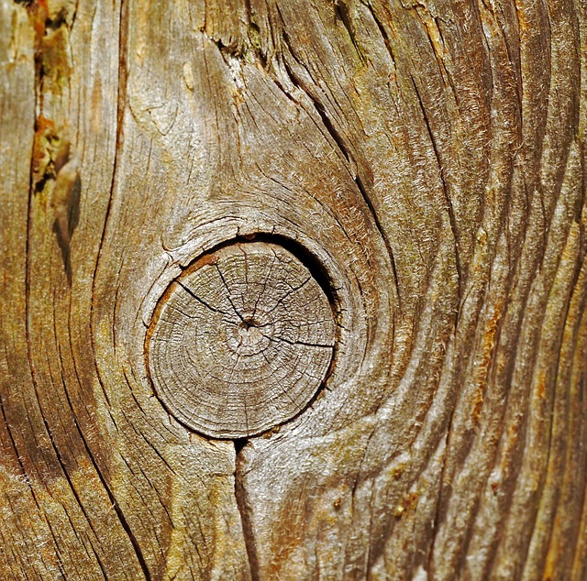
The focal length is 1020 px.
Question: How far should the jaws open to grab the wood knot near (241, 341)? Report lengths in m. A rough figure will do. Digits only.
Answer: 0.03

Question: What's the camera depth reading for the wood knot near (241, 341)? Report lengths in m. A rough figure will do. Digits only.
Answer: 0.15

